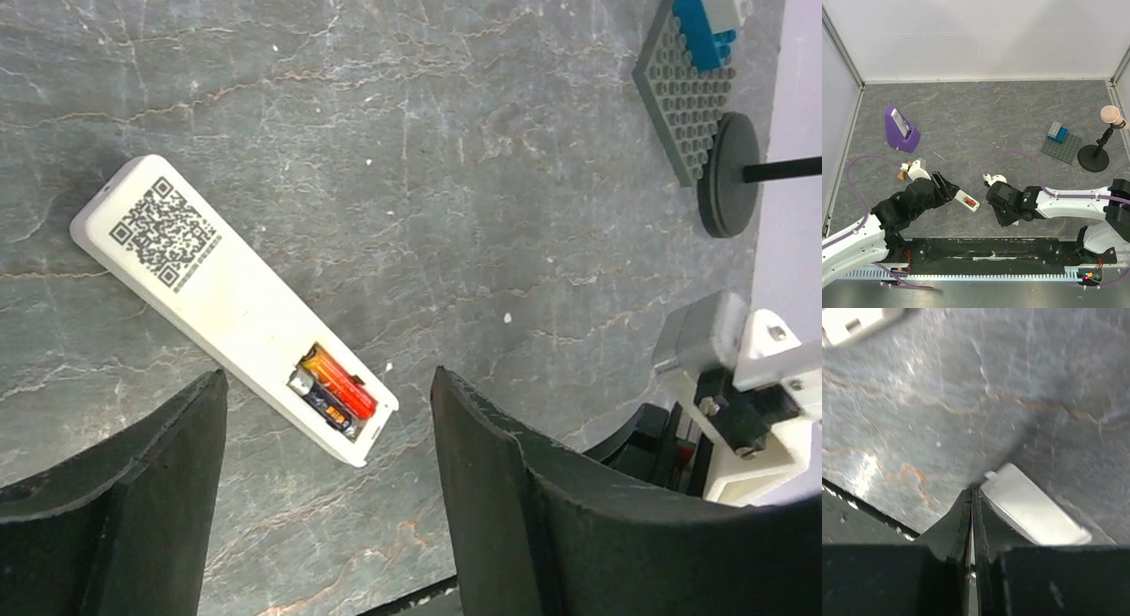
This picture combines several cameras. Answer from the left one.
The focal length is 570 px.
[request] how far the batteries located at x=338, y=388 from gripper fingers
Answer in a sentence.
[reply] From the end effector fingertips to the batteries located at x=338, y=388 it is 8.2 centimeters.
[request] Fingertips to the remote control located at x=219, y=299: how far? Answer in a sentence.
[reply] The straight-line distance between the gripper tips and the remote control located at x=219, y=299 is 6.1 centimeters.
